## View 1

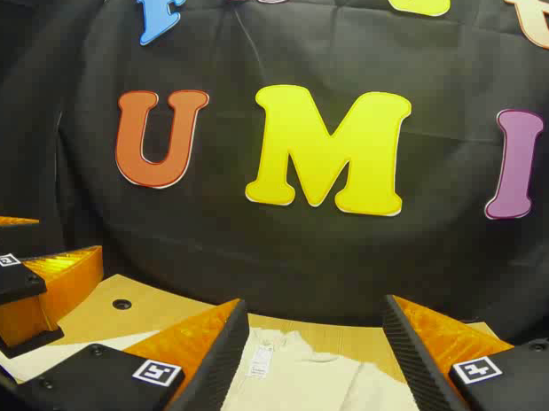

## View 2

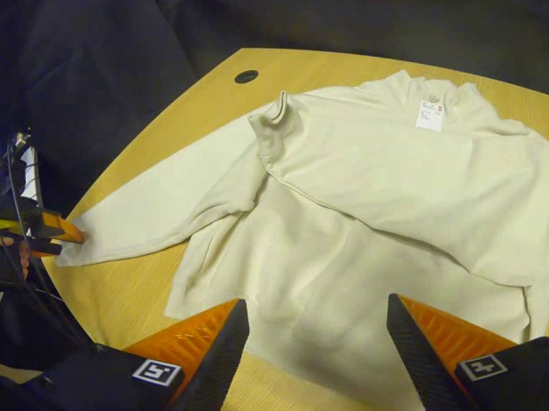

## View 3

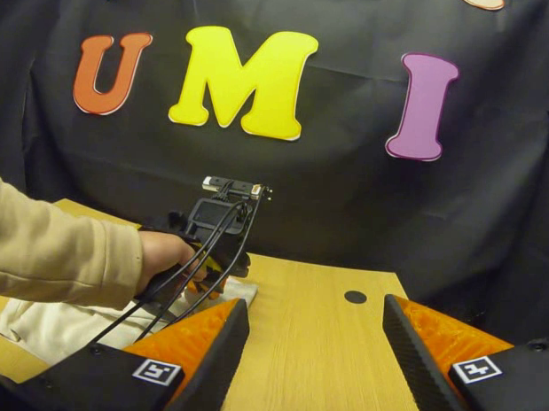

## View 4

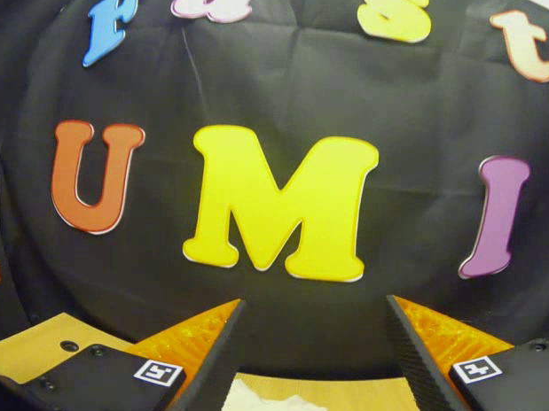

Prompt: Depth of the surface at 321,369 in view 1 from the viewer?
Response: 19.4 in

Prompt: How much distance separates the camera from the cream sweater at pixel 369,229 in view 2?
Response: 11.9 in

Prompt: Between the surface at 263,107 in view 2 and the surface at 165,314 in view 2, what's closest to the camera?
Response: The surface at 165,314 in view 2

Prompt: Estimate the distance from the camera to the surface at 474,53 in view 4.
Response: 18.2 in

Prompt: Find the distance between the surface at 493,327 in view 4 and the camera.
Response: 18.7 in

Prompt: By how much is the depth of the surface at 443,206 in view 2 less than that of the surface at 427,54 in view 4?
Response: 7.9 in

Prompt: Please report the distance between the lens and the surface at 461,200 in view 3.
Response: 26.1 in

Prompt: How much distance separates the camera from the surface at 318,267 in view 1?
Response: 26.5 in

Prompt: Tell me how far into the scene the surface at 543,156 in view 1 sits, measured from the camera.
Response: 18.5 in

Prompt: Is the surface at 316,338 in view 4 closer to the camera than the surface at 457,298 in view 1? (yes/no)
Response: Yes

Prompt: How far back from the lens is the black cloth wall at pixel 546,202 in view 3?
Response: 19.7 in

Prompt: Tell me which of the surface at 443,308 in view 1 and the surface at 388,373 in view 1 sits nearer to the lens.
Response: The surface at 388,373 in view 1

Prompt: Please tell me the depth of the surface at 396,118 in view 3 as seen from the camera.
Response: 24.5 in

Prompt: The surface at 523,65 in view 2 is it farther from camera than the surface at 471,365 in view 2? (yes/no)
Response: Yes

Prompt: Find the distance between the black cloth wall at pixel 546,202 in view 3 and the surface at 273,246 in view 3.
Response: 31.0 in

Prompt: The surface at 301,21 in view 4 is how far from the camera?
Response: 20.4 in

